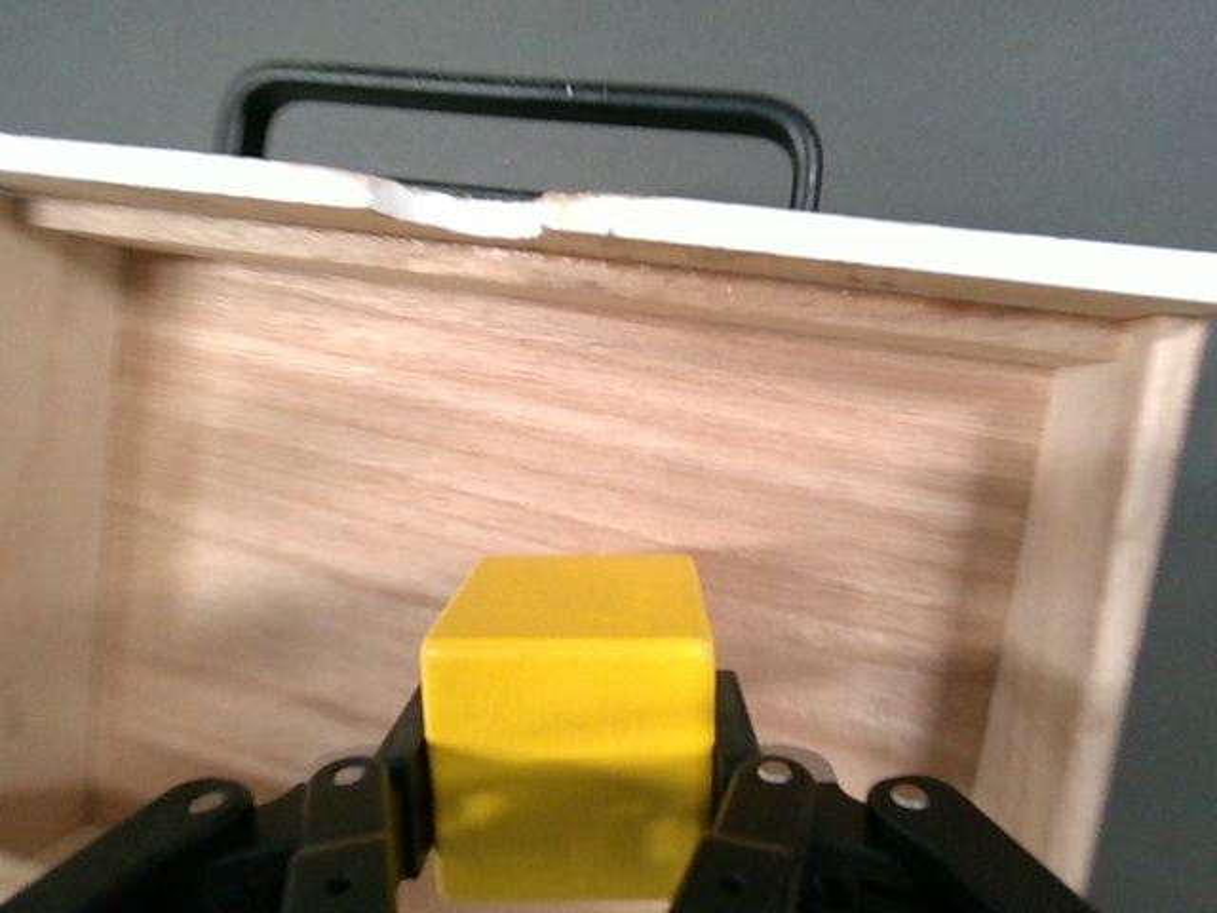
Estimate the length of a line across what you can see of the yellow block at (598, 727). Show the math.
Physical size: about 4.6 cm
Edges: (424, 727), (712, 727)
Apparent size = 712 - 424 = 288 px
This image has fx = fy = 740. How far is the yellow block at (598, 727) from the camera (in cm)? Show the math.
Distance = focal length * physical size / apparent size = 740 * 4.6 / 288 = 11.8 cm
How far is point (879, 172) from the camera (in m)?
0.29
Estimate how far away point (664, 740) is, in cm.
11.6
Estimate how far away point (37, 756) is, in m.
0.24
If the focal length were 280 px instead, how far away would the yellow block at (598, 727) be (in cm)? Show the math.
Distance = focal length * physical size / apparent size = 280 * 4.6 / 288 = 4.5 cm
